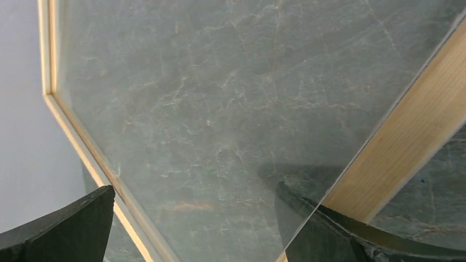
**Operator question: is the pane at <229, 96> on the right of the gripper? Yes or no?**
Yes

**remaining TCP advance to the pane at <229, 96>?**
2.5 inches ahead.

